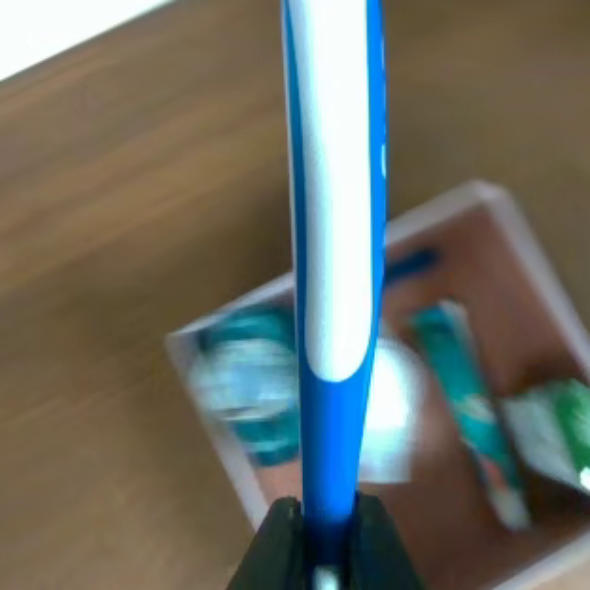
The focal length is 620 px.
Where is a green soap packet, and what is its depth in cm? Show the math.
Position in the image: (566, 443)
Opposite edges: (542, 385), (587, 492)
Size in the image = sqrt((587 - 542)**2 + (492 - 385)**2) = 116 px
Physical size ~ 5.8 cm
Distance from the camera = focal length * physical size / size in the image = 620 * 5.8 / 116 = 31.0 cm
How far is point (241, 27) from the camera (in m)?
0.455
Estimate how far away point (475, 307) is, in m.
0.418
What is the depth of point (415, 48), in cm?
45.1
